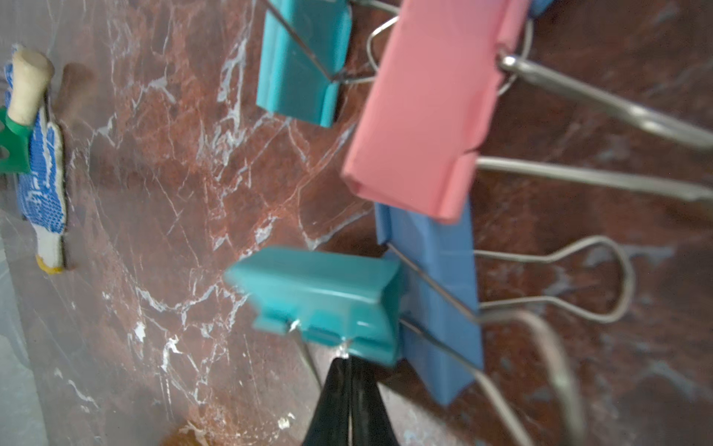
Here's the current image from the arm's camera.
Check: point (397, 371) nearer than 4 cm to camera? no
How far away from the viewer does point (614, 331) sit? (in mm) 61 mm
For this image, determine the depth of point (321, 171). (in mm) 98 mm
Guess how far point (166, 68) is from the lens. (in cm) 14.0 cm
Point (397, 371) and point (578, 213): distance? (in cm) 7.2 cm
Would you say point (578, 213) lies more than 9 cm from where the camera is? no
